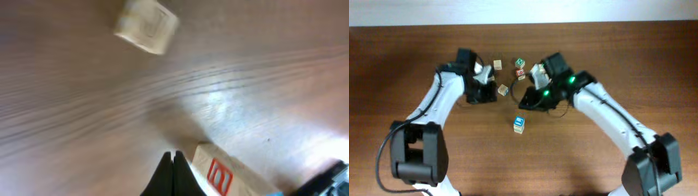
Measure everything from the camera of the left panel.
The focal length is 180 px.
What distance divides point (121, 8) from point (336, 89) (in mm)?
423

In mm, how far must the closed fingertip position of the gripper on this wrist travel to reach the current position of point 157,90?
87

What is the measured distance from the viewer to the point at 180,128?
0.196m

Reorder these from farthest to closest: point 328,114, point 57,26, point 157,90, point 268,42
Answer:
point 328,114 > point 268,42 > point 157,90 > point 57,26

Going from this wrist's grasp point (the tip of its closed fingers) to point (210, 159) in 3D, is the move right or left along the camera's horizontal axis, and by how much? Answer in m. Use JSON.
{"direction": "right", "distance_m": 0.040}

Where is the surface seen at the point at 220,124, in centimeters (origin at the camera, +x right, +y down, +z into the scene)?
(5.7, 3.3, 22.3)

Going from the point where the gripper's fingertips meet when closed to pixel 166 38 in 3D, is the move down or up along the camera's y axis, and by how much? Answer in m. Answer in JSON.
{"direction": "up", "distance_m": 0.076}

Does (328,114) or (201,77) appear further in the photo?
(328,114)

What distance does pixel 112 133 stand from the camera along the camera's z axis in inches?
6.35

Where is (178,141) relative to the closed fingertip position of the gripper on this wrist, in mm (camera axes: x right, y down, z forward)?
(6, 15, 105)

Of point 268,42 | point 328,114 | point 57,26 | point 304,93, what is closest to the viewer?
point 57,26

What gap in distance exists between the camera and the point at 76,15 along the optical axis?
124mm

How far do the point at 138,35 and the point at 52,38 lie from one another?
0.198 feet

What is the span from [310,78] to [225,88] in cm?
18.6

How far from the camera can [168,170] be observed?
0.073 meters

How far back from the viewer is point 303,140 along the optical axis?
1.143 ft

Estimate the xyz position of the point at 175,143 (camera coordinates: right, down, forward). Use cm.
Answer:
(0.1, 5.0, 19.9)

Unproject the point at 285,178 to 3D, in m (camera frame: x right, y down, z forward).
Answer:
(0.229, 0.167, 0.363)

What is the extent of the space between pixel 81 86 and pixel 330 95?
433 mm

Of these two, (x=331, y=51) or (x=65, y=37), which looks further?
(x=331, y=51)

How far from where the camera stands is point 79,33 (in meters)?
0.128

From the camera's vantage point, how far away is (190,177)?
68 millimetres

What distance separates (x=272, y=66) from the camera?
237 millimetres

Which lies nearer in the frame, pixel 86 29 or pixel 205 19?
pixel 86 29

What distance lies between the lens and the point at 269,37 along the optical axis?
219 millimetres

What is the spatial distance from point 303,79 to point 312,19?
90mm

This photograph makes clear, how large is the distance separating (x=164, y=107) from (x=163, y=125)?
0.020 meters
